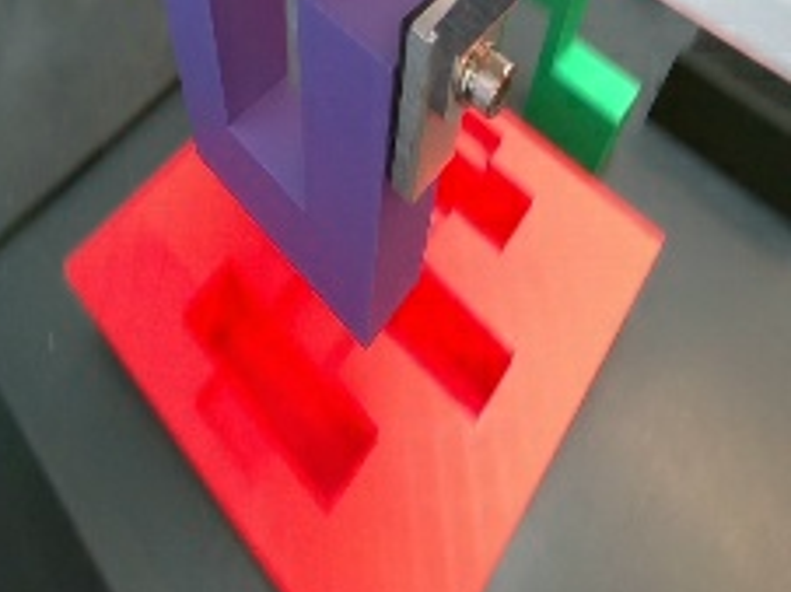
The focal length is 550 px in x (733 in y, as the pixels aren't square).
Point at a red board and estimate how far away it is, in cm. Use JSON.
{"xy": [383, 488], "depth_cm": 24.0}
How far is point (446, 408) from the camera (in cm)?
25.6
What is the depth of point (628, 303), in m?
0.278
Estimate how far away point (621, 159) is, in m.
0.386
